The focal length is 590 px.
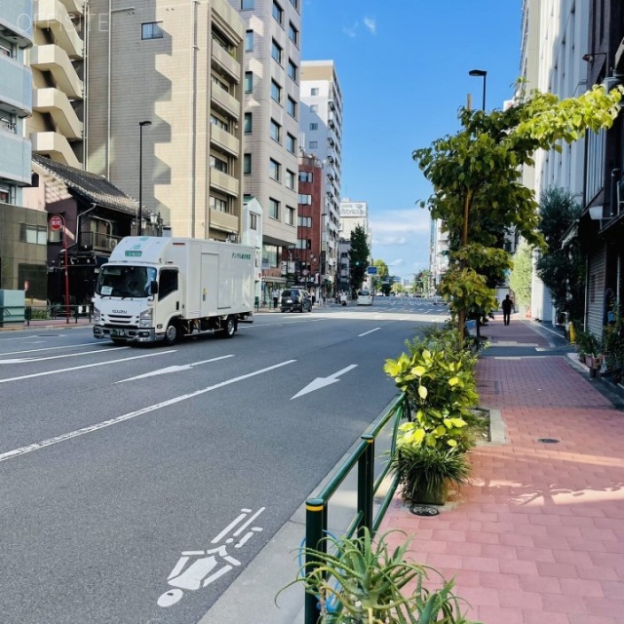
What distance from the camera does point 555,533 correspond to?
4371mm

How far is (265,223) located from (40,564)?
5362 centimetres

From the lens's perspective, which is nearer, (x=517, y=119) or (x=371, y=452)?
(x=371, y=452)

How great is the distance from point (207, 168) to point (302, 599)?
44229 mm

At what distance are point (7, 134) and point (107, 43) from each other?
2376 cm

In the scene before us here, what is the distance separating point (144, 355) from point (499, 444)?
10.6 m

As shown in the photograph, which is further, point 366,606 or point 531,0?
point 531,0

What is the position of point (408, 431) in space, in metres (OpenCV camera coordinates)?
(0.86, 1.06, 5.29)

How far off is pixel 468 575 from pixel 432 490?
4.37 feet

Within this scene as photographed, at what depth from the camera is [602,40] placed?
16.8 meters

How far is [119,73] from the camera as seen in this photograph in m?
47.4

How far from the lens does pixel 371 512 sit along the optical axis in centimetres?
405

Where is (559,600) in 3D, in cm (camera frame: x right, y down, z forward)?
(142, 165, 340)

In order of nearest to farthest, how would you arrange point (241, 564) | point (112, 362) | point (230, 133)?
point (241, 564), point (112, 362), point (230, 133)

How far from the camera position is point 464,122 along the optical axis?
8.13 m

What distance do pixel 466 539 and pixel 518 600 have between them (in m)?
0.88

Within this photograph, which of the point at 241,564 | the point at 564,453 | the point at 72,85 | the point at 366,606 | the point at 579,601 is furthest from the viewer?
the point at 72,85

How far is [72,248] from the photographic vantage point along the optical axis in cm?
3684

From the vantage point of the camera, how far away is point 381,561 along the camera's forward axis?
3.30 m

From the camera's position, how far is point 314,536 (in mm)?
2398

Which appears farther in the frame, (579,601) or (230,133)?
(230,133)

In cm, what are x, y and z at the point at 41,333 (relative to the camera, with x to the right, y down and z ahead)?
(-1001, 81, 2194)

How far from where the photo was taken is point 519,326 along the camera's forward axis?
112 ft
